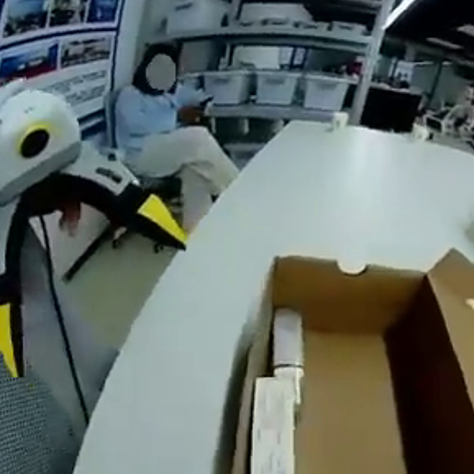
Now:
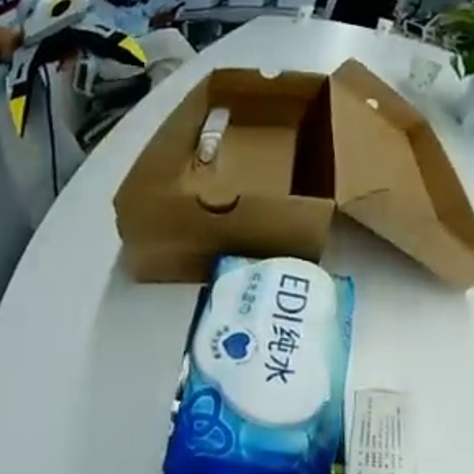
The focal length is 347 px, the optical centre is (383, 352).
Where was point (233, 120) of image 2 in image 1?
[306, 328]
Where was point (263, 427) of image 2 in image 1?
out of view
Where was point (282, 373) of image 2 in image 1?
out of view
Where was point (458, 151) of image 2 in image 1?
out of view
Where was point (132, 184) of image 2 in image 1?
out of view
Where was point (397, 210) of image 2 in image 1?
out of view
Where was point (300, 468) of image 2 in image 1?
out of view
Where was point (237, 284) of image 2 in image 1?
out of view
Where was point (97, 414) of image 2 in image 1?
out of view
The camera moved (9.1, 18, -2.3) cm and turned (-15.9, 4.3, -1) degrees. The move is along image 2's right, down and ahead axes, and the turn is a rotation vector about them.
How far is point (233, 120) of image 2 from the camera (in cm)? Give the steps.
In image 1: (306, 328)
Lens distortion: too large to triangulate
Depth ≈ 35.4 cm
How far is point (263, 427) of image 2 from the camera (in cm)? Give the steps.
In image 1: out of view, so can't triangulate
Depth ≈ 15.5 cm
